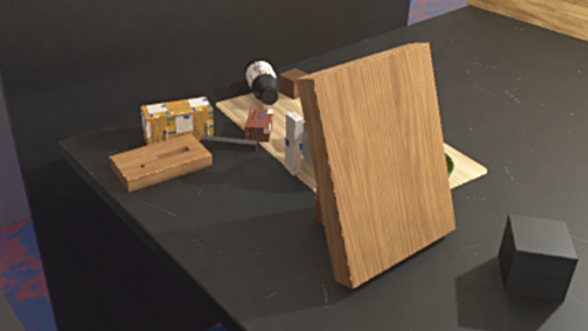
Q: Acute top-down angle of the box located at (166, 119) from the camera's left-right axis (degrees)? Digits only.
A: 22
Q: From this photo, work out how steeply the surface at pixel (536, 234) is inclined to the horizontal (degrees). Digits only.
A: 0
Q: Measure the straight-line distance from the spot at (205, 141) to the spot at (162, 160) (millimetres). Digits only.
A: 86
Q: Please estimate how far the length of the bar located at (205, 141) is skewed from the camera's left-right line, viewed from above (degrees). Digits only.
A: 8
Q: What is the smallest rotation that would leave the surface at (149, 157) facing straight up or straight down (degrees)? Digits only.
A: 0
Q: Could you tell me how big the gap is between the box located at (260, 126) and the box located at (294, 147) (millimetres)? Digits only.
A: 71
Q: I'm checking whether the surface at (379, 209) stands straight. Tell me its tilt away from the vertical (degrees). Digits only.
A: 21
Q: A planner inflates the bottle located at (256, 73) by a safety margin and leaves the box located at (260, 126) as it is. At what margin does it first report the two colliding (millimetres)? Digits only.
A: 40
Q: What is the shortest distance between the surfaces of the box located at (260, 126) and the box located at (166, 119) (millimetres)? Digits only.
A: 49
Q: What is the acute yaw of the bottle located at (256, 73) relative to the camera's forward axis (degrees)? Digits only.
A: 15
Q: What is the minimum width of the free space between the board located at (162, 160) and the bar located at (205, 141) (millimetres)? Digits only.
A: 9
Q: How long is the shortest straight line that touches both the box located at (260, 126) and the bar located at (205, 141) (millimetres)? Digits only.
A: 14
